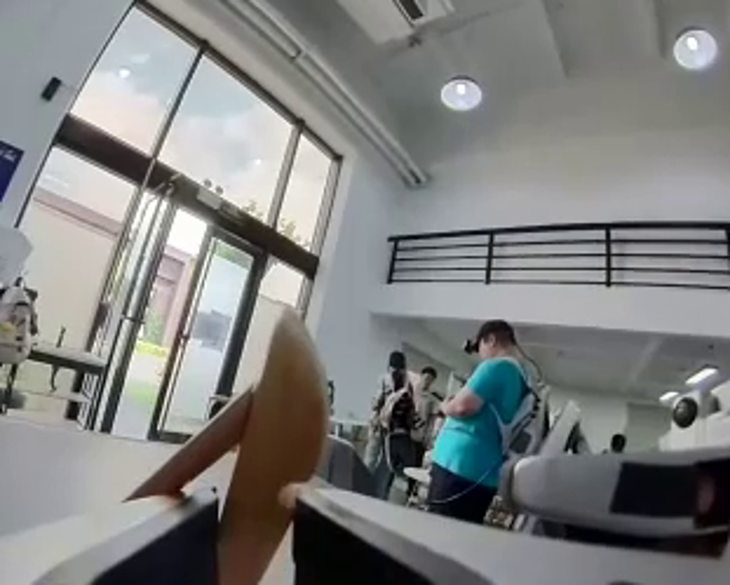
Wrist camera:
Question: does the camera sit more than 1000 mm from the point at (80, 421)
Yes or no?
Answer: Yes.

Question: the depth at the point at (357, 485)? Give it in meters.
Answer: I'd say 1.603 m.

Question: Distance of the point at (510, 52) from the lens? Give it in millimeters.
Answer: It's 4690 mm away.

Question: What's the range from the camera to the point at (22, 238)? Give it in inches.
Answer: Close to 65.0 in.

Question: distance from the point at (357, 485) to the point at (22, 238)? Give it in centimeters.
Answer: Roughly 262.5 cm.

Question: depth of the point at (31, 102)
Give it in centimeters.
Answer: 172.9 cm.

